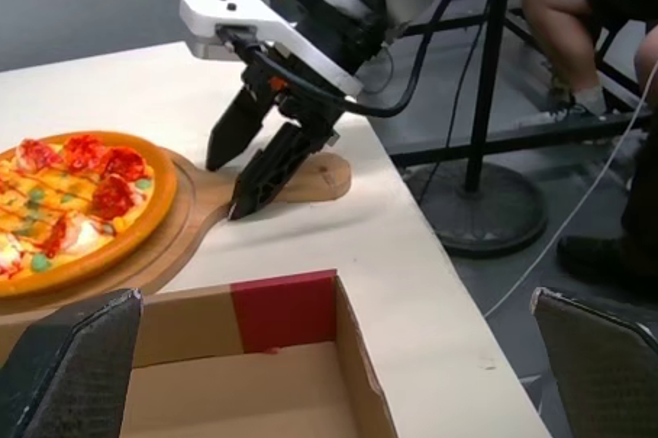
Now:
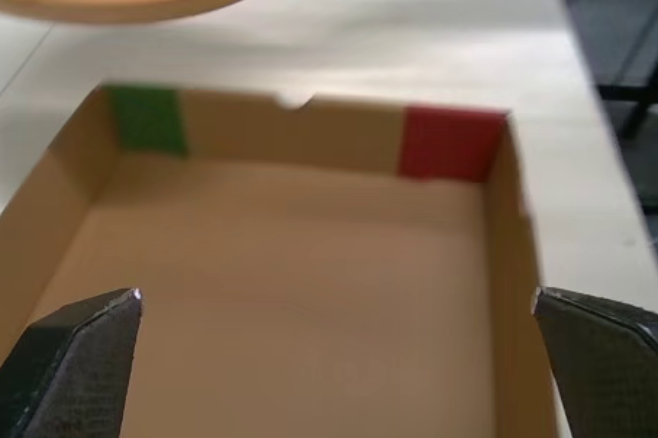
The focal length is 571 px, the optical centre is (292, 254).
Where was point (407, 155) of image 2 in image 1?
[248, 334]
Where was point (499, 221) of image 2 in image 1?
[355, 389]
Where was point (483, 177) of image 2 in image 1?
[332, 335]
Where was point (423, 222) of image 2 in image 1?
[281, 404]
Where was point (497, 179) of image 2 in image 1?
[344, 340]
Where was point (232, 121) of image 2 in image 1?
hidden
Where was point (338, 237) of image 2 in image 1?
out of view
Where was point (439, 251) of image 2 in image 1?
[304, 436]
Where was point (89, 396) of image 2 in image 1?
on the gripper
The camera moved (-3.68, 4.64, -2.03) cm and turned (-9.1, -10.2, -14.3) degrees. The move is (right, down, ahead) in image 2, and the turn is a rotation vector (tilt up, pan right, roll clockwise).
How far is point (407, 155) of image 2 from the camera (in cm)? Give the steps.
In image 1: (248, 334)
Lens distortion: small
Without the rotation = (248, 334) rotated by (9.1, 10.2, 14.3) degrees = (342, 243)
Shift in y = 243 - 155 = 88 px
Pixels from centre = 243 - 254 = -11 px
Depth = (focal length * move down - pixels from centre * move ahead) / shift = (571 * 4.64 - (-11) * (-2.03)) / 88 = (2649.44 - 22.33) / 88 = 2627.11 / 88 = 29.9 cm
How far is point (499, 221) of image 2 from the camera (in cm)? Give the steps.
In image 1: (355, 389)
Lens distortion: small
Without the rotation = (355, 389) rotated by (9.1, 10.2, 14.3) degrees = (432, 323)
Shift in y = 323 - 221 = 102 px
Pixels from centre = 323 - 254 = 69 px
Depth = (focal length * move down - pixels from centre * move ahead) / shift = (571 * 4.64 - 69 * (-2.03)) / 102 = (2649.44 - (-140.07)) / 102 = 2789.51 / 102 = 27.3 cm
